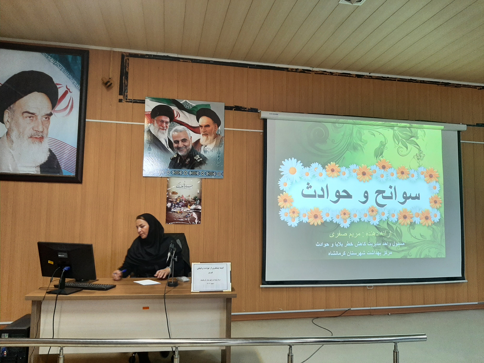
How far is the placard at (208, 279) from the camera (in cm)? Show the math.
Edge pixels: (191, 277), (230, 277)
Physical size ≈ 30.6 cm
Size in pixels = 230 - 191 = 39 px
Focal length ≈ 360 px
Depth = focal length × physical size / size in pixels = 360 × 30.6 / 39 = 282.5 cm
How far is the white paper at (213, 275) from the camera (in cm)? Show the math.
Edge pixels: (191, 277), (230, 277)
Physical size ≈ 30.4 cm
Size in pixels = 230 - 191 = 39 px
Depth = focal length × physical size / size in pixels = 360 × 30.4 / 39 = 280.6 cm
